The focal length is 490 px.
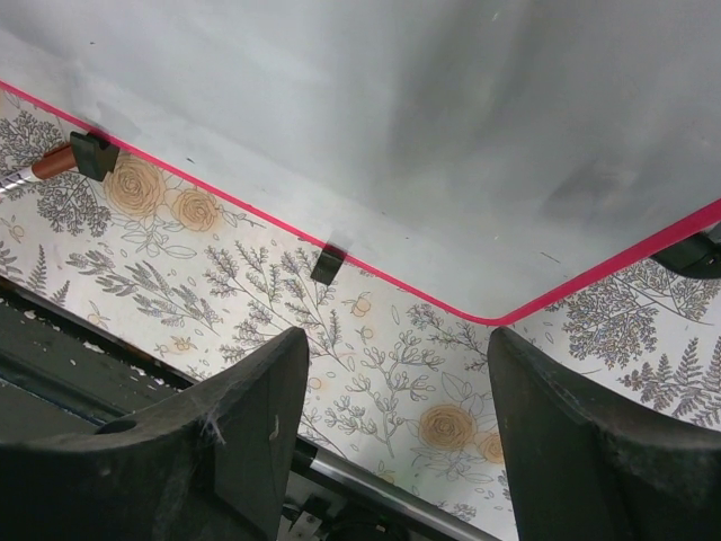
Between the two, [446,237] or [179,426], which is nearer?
[179,426]

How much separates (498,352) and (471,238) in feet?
0.265

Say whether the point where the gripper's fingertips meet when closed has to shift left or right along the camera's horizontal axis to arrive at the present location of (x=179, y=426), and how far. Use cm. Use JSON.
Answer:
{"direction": "left", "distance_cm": 3.9}

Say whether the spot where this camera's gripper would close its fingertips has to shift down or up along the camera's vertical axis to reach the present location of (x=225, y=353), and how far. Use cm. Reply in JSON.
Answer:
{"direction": "down", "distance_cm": 3.7}

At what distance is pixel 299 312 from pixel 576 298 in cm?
17.8

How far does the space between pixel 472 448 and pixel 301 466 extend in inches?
5.00

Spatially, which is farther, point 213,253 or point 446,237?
point 213,253

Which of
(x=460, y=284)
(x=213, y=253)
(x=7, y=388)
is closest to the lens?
(x=460, y=284)

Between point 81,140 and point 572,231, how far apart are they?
26.9 cm

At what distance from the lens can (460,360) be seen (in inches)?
12.56

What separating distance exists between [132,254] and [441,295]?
205 mm

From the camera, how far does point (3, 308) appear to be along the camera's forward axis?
0.360m

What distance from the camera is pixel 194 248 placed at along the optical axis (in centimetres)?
32.3

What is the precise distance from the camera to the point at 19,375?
14.79 inches

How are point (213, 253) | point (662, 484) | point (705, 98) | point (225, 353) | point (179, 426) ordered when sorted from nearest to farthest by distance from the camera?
point (662, 484), point (179, 426), point (705, 98), point (213, 253), point (225, 353)

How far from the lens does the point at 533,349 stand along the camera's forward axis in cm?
11.6

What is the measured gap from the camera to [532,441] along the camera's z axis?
3.79 inches

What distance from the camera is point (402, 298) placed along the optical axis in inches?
12.28

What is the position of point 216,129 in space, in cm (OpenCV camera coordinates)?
(-6.3, -6.3, 22.2)

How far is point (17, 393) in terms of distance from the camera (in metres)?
0.381

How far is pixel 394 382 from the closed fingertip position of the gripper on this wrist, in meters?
0.192

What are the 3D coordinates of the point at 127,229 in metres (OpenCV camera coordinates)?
(-0.149, -0.026, 0.326)

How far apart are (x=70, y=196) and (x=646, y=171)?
0.328 m

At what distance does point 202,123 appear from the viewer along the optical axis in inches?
8.80

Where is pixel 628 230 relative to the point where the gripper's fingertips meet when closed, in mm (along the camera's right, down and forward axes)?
(76, -33, 4)

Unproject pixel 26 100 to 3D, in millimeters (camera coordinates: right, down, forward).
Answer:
(-197, -101, 305)
